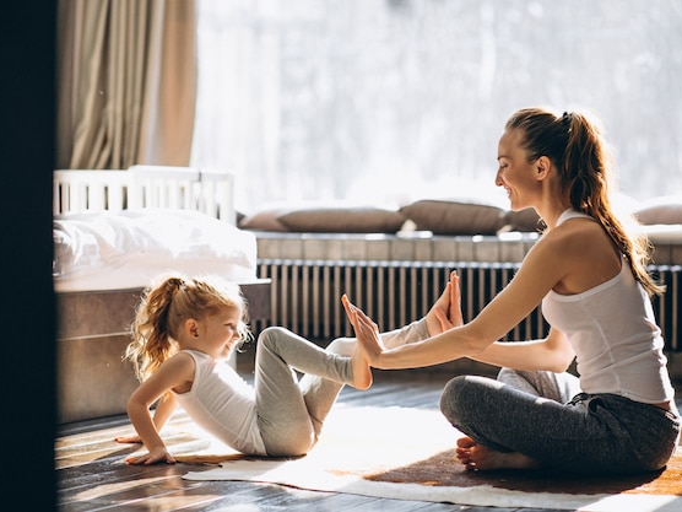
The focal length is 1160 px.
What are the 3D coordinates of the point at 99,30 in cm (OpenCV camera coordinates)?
(-115, -107, 548)

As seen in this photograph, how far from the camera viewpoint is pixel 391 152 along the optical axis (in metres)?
5.66

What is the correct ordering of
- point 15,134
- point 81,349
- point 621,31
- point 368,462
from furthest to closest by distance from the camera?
point 621,31 > point 81,349 > point 368,462 > point 15,134

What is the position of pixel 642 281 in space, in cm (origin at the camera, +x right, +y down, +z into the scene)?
(62, 5, 239)

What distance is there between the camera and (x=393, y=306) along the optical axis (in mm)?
4958

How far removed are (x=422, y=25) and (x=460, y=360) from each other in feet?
5.70

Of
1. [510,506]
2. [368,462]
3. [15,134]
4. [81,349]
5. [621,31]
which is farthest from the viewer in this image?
[621,31]

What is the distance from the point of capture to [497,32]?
17.9 ft

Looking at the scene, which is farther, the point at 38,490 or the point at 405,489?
the point at 405,489

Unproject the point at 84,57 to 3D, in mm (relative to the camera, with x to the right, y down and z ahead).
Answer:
(-1230, -952, 5527)

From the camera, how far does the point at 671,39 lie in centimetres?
507

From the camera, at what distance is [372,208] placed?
206 inches

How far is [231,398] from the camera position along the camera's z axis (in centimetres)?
272

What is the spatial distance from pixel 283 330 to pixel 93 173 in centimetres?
268

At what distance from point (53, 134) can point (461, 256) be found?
395 centimetres

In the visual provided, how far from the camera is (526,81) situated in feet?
17.7

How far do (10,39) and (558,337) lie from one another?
1.79 meters

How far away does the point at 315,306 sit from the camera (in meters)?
5.15

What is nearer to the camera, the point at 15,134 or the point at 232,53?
the point at 15,134

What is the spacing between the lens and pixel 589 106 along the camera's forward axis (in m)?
5.21

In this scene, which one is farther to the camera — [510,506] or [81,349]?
[81,349]

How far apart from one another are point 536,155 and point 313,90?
3529 mm

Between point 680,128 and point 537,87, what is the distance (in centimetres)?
68
